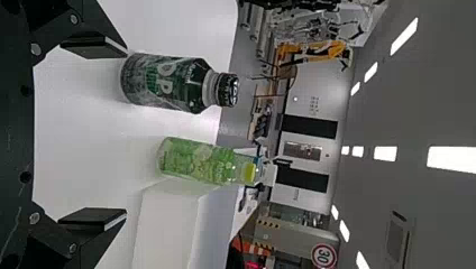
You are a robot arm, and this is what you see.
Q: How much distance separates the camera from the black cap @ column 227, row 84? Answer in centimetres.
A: Roughly 26.2cm
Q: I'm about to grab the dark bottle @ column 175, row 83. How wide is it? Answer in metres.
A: Roughly 0.056m
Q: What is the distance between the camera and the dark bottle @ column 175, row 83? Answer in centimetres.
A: Roughly 25.4cm
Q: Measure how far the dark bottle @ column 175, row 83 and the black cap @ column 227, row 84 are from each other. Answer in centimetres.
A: Roughly 5.4cm
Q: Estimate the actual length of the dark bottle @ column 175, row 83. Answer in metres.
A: Roughly 0.131m
